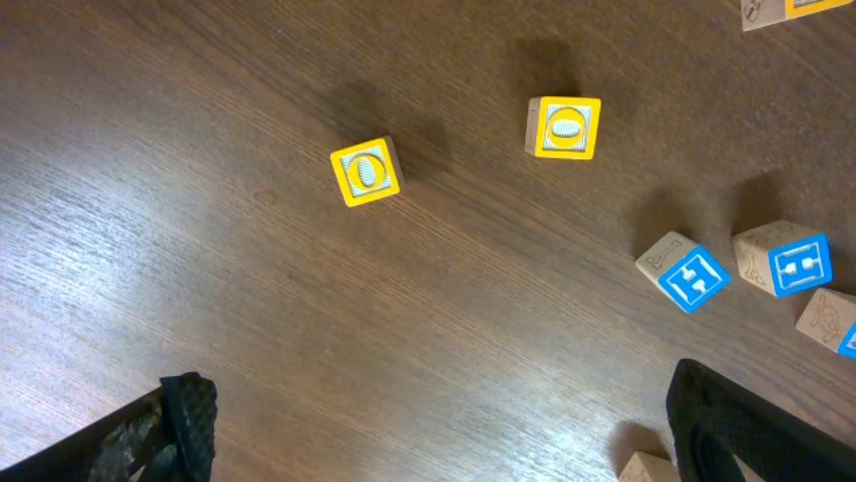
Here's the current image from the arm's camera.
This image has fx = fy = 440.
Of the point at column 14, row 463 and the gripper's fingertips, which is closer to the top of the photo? The gripper's fingertips are nearer the top of the photo than the point at column 14, row 463.
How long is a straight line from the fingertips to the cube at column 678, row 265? It's 20.1cm.
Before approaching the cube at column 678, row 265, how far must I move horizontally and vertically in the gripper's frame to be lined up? It's 13.9cm right and 4.5cm down in the gripper's frame.
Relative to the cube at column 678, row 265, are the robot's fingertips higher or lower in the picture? In the picture, the robot's fingertips appear lower than the cube at column 678, row 265.
